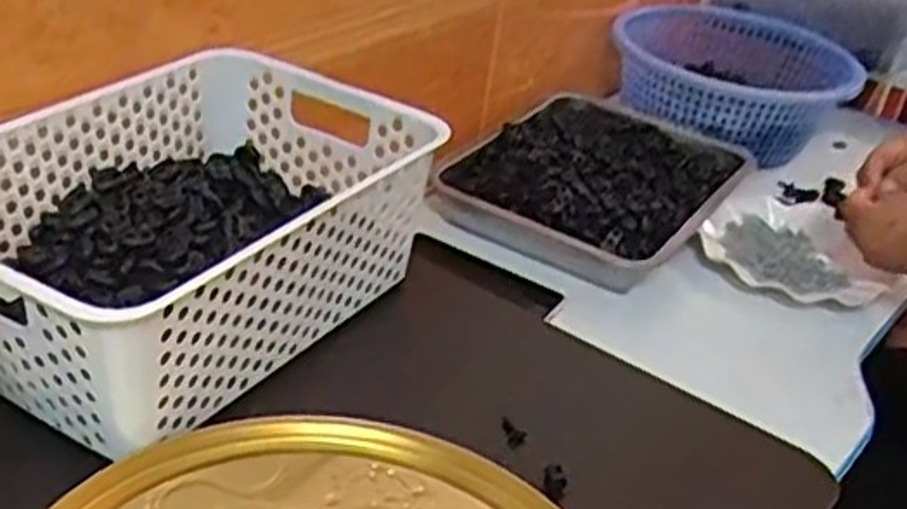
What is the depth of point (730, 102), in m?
1.154
